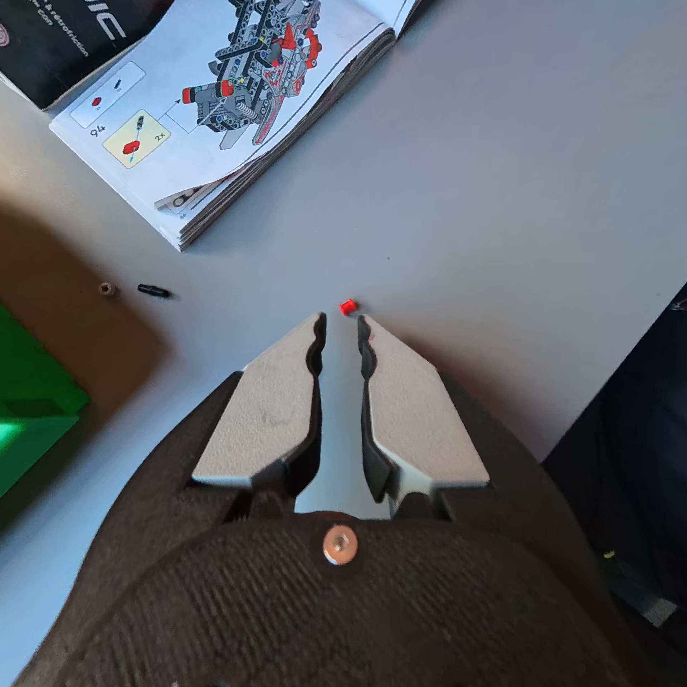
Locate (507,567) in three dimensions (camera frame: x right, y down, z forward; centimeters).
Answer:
(2.7, 3.7, 4.7)

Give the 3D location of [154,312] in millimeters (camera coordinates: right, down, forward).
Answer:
(-113, -18, 172)

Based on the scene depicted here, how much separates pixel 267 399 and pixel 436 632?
0.06m

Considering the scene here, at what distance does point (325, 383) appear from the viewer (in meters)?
0.17

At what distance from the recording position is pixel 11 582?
153 millimetres

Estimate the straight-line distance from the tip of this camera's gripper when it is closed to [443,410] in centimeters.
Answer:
8.4

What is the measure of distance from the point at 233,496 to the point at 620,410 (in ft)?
0.97

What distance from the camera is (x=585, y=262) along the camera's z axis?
170mm

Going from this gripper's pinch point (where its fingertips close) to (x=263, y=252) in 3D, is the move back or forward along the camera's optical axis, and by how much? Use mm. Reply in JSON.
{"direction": "forward", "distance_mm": 24}

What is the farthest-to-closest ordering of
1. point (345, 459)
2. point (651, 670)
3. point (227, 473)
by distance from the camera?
1. point (345, 459)
2. point (227, 473)
3. point (651, 670)

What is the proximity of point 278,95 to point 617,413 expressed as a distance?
33.7 cm

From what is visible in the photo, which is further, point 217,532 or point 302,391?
point 302,391

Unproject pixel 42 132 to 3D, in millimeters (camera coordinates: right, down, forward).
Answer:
(-198, -139, 189)

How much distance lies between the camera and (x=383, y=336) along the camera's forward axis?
0.371 feet

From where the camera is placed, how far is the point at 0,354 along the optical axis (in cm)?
13.6

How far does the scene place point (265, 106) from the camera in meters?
0.18

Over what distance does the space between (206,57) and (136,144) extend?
0.07 meters

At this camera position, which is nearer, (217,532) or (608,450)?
(217,532)

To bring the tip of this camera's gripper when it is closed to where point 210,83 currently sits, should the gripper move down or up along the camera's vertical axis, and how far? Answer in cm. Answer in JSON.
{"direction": "up", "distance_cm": 15.1}

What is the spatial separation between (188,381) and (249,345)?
0.04 meters

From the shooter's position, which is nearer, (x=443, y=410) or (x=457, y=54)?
(x=443, y=410)

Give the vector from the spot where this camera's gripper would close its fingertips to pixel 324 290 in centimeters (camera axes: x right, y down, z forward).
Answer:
(-1.1, -1.7, 2.0)

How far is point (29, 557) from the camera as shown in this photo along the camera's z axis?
155 millimetres

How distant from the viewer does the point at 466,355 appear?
16.5cm

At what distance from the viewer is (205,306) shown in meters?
0.17

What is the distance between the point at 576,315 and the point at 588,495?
7.09 inches

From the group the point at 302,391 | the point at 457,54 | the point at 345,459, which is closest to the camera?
the point at 302,391
